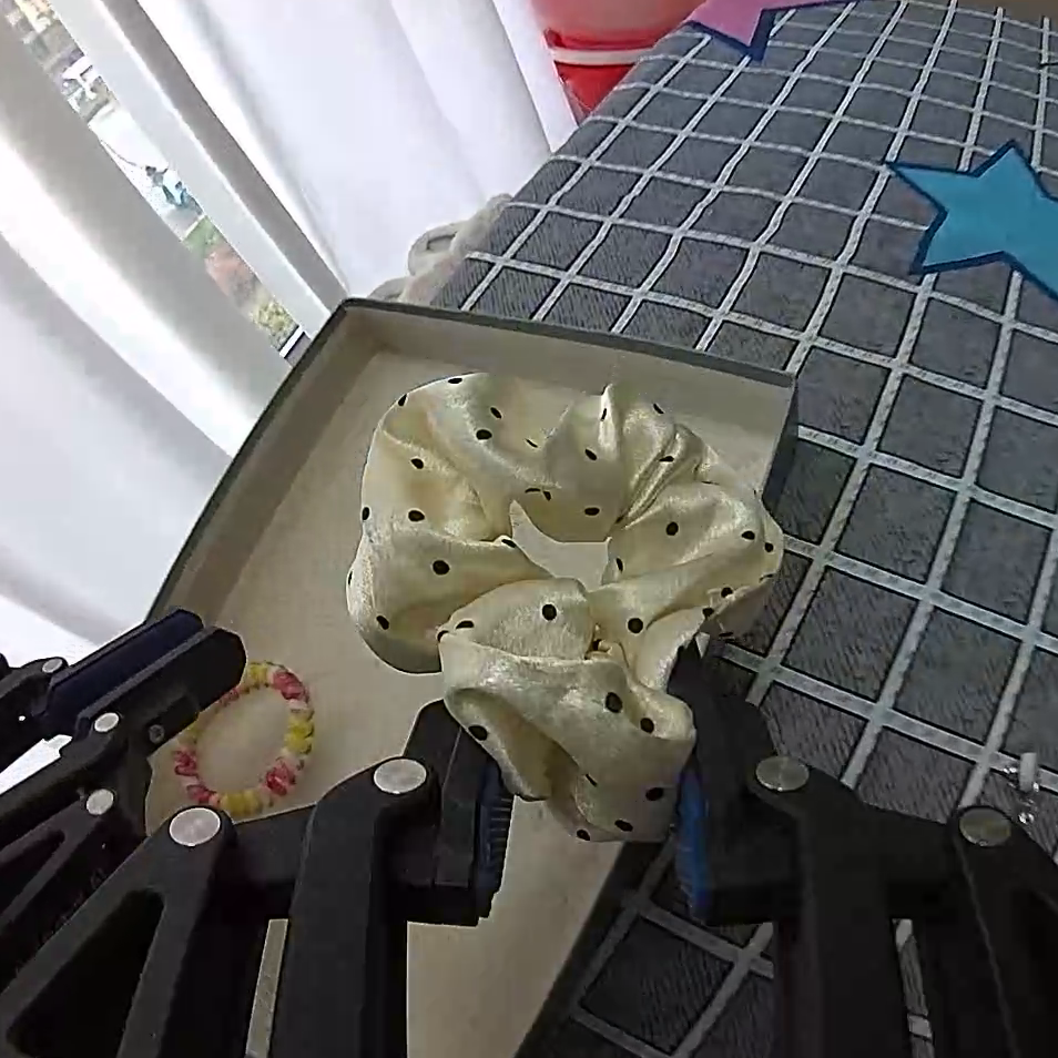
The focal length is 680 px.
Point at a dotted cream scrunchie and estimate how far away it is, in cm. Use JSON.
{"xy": [557, 671], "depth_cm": 9.3}
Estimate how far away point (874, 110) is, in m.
0.330
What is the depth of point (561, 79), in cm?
95.9
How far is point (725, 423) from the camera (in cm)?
24.1
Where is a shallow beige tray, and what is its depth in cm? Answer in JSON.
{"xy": [261, 567], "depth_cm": 27.5}
